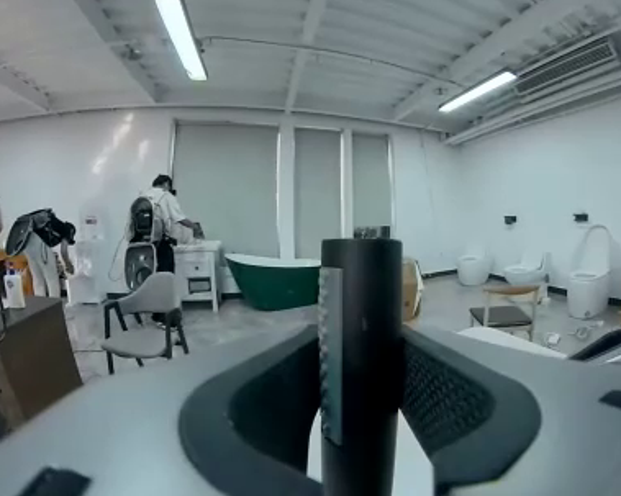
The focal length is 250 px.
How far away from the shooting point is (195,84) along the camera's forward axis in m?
2.892

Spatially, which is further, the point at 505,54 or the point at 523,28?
the point at 505,54

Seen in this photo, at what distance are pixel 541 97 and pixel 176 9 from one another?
3989 mm

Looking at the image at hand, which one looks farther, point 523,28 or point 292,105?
point 292,105

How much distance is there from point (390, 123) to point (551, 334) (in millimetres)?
3897

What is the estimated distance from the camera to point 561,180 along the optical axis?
7.327 feet

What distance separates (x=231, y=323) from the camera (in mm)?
2816

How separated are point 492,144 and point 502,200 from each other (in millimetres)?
1019

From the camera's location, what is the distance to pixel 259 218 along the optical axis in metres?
3.752

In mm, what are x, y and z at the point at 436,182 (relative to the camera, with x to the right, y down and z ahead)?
(2336, -1179, 4109)

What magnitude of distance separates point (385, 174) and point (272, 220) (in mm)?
2027

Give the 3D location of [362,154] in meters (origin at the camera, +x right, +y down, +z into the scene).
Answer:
(0.853, -1.549, 3.858)

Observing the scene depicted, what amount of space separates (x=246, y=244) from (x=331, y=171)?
1760 mm

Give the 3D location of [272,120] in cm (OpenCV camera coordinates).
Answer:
(-63.6, -194.4, 353.6)

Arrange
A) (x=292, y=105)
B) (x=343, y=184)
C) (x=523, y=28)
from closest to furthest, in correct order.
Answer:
1. (x=523, y=28)
2. (x=292, y=105)
3. (x=343, y=184)

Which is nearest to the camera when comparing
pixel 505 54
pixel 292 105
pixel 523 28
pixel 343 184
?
pixel 523 28

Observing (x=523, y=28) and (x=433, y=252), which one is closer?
(x=523, y=28)

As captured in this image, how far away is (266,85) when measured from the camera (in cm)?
298.0

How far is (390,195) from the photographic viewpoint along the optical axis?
157.31 inches

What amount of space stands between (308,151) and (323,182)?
0.559m

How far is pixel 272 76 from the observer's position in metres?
2.737

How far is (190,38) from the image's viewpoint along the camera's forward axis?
1518 mm

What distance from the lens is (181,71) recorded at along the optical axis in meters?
2.524
